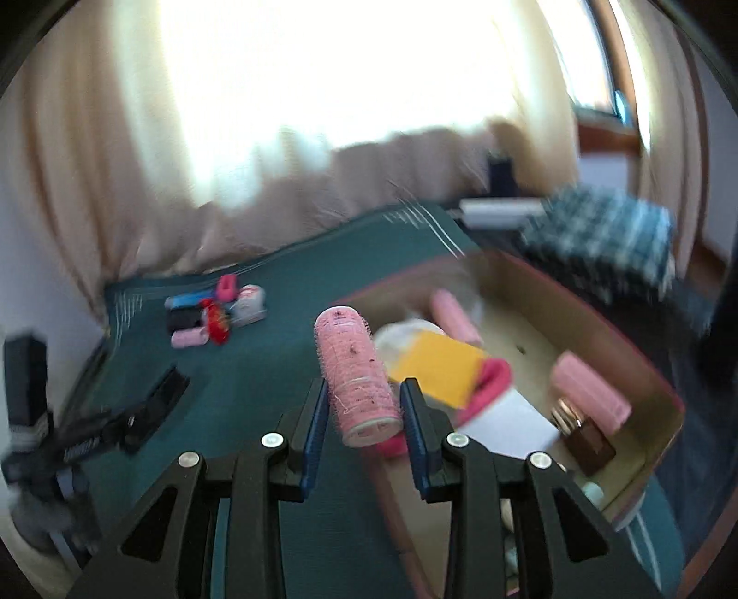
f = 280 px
Q: Tell me the distance from the viewpoint to the spot at pixel x=225, y=106. Answer in millimetres. Reply in plain English.
A: The distance between the lens and the spot at pixel x=225, y=106 is 352 millimetres.
Q: What's the z-distance of the spot at pixel x=390, y=146 from the camera in millimetres? Reply in plain English.
A: The spot at pixel x=390, y=146 appears at a camera distance of 481 millimetres.
Q: What's the camera's distance to the spot at pixel x=427, y=306 in millimetres? Reply in plain English.
A: The camera sees the spot at pixel x=427, y=306 at a depth of 282 millimetres.
